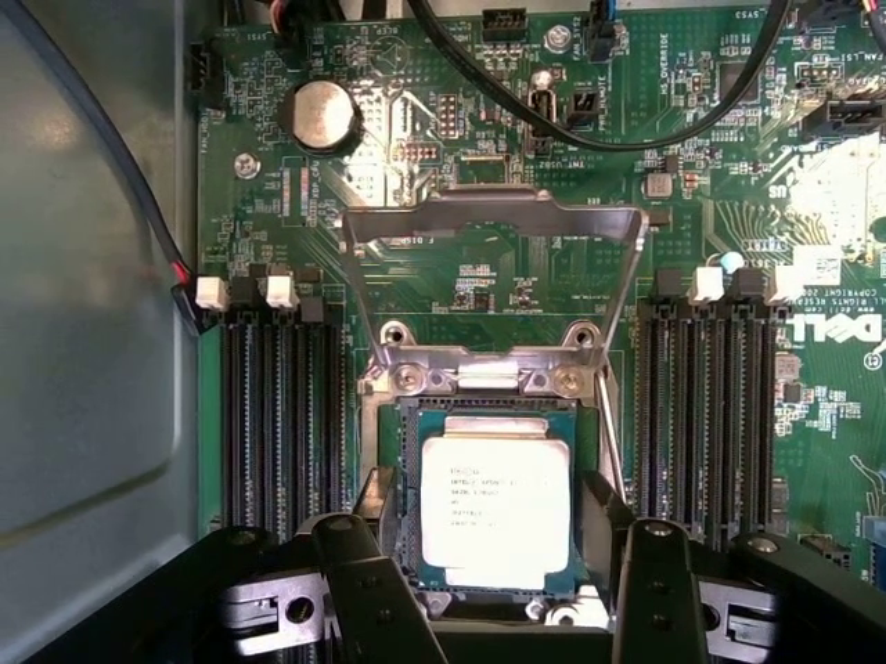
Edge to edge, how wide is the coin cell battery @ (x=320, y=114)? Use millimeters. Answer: 25 millimeters
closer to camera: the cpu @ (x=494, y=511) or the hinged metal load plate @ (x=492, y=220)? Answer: the hinged metal load plate
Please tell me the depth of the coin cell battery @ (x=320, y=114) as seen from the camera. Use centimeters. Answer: 16.1 centimeters
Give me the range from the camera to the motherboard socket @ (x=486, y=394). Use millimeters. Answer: 159 millimeters
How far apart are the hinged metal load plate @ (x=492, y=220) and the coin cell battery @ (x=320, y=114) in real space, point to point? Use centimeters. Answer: 8.5 centimeters
